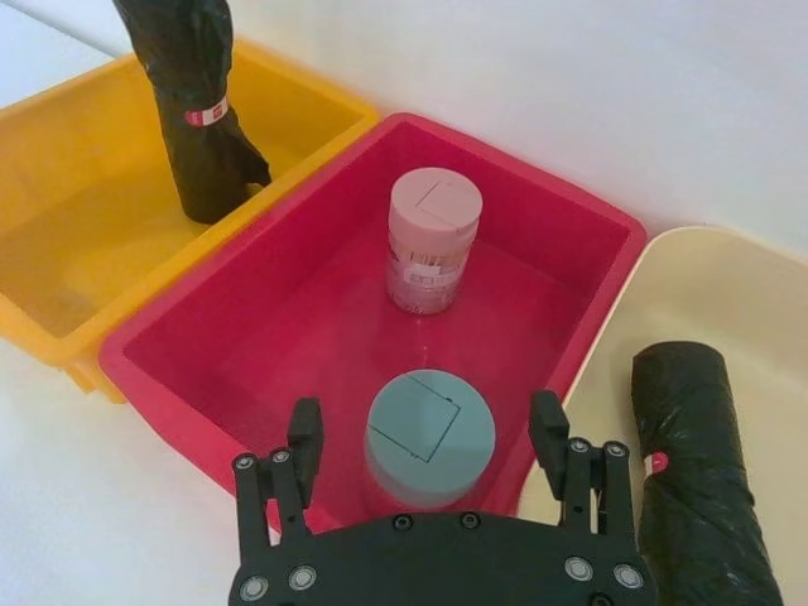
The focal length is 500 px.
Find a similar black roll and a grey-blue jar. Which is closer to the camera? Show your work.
Similar black roll: pixel (695, 480), depth ≈ 23.2 cm
Grey-blue jar: pixel (429, 436), depth ≈ 18.7 cm
Compare the depths: 18.7 < 23.2
Answer: grey-blue jar
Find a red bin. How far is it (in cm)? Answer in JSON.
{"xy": [253, 366], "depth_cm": 28.7}
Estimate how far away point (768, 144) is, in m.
0.250
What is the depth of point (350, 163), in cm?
29.7
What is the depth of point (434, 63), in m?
0.320
